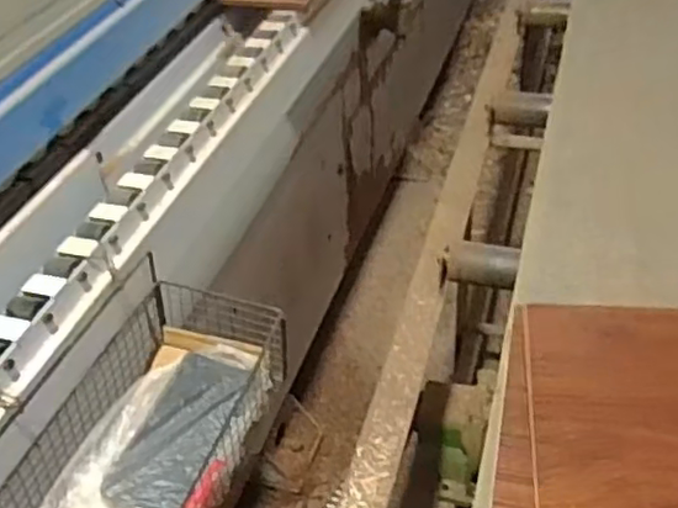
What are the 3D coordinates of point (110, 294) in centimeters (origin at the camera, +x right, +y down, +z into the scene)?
(-19.6, 3.5, 64.7)

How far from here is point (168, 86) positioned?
0.93 meters

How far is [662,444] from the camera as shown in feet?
1.87

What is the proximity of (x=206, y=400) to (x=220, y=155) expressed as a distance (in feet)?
0.93

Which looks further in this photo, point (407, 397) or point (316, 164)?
point (316, 164)

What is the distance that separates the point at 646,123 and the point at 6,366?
3.129 feet

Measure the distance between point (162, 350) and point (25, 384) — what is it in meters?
0.19

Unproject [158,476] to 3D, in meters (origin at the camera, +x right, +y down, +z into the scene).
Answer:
(-0.149, 0.184, 0.616)

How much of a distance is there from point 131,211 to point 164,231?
50 mm

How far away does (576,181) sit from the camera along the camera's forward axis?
3.442 feet

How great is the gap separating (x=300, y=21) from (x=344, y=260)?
0.84 m

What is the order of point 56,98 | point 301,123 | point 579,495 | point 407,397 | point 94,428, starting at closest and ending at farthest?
1. point 579,495
2. point 94,428
3. point 56,98
4. point 407,397
5. point 301,123

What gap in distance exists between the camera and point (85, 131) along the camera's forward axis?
0.79m

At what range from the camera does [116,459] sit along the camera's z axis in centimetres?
62.8

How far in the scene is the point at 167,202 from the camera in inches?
28.87

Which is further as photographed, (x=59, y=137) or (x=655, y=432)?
(x=59, y=137)

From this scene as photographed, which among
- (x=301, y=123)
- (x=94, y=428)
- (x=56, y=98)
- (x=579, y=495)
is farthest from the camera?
(x=301, y=123)

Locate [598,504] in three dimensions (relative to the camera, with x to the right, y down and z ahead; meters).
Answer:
(0.186, 0.180, 0.538)

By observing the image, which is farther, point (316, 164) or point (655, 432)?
point (316, 164)

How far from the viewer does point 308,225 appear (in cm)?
150.6

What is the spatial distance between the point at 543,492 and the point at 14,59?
56.4 cm

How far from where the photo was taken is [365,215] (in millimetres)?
1928

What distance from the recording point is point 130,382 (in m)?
0.70
